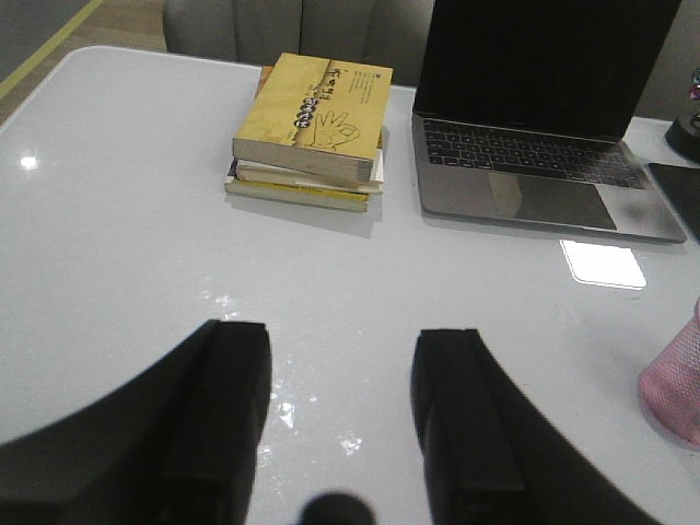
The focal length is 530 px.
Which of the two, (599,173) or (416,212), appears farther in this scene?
(599,173)

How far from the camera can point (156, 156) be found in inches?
23.81

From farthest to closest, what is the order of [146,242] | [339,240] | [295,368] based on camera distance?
[339,240], [146,242], [295,368]

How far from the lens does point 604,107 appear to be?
2.403ft

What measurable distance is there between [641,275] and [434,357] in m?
0.545

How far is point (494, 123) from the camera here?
741 millimetres

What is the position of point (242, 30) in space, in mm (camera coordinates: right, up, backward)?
(-200, 383, -992)

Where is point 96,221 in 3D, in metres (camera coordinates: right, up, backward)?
(-0.244, 0.016, -0.518)

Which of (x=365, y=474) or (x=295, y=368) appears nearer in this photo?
(x=365, y=474)

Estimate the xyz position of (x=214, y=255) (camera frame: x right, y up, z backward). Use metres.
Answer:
(-0.128, -0.016, -0.507)

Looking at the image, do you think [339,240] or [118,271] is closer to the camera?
[118,271]

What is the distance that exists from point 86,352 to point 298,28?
2.588 ft

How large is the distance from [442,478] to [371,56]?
1036 millimetres

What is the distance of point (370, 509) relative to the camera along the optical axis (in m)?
0.359

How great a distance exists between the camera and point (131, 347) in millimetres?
423

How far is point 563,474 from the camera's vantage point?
7.4 cm

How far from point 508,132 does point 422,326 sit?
367 mm

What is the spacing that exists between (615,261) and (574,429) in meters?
0.225

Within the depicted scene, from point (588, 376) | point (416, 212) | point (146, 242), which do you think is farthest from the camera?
point (416, 212)

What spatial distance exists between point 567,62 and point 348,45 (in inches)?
18.57

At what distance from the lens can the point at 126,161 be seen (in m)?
0.591

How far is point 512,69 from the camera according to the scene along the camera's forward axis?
0.703 metres

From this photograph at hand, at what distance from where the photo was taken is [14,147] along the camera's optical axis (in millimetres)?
582
